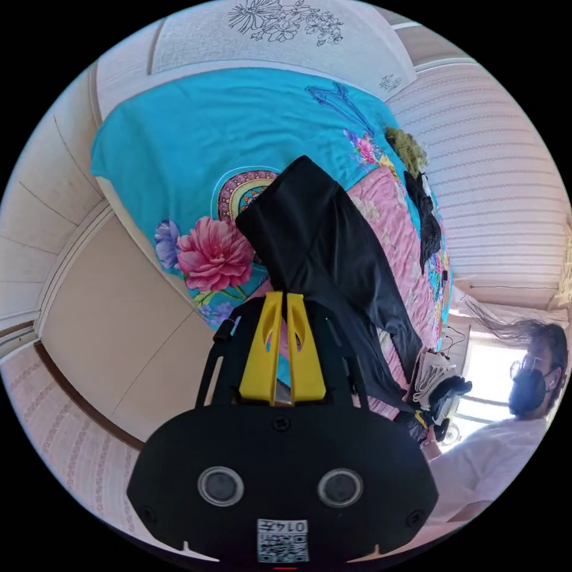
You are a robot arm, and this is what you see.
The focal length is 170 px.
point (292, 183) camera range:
30.0 cm
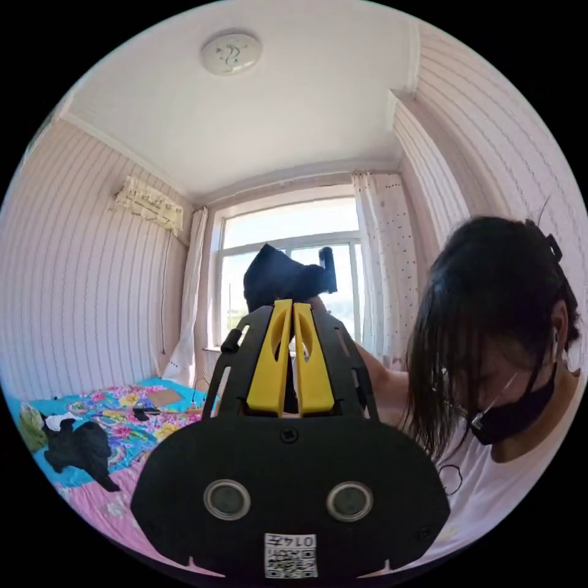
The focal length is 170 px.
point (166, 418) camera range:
100.1 cm
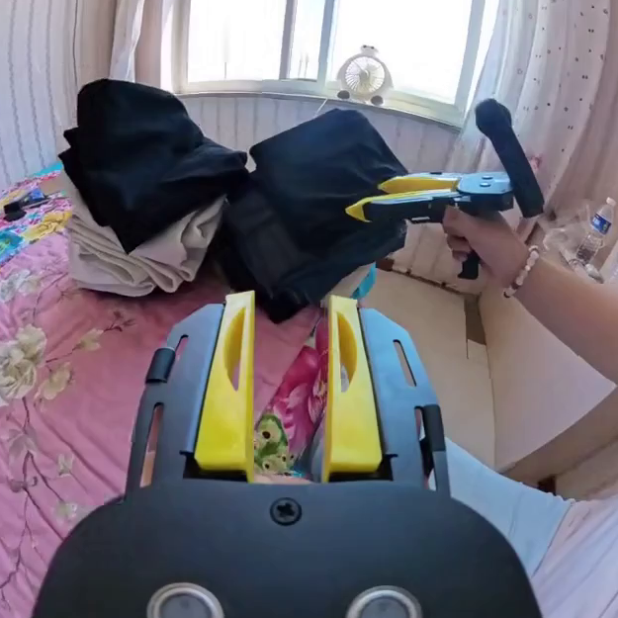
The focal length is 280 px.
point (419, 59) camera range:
109.9 cm
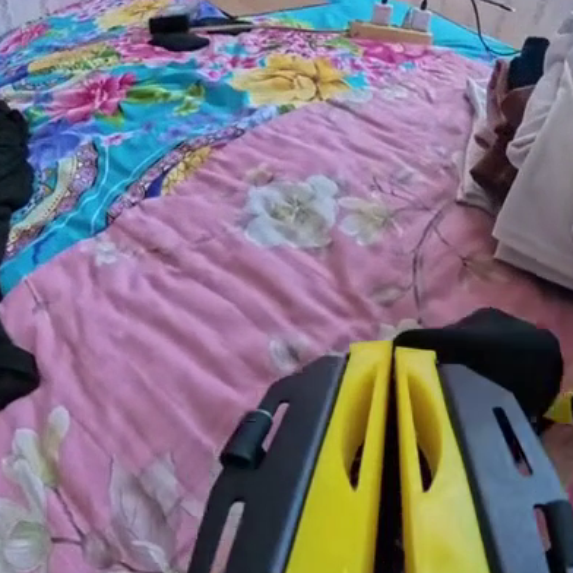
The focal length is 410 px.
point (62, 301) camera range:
44.1 cm
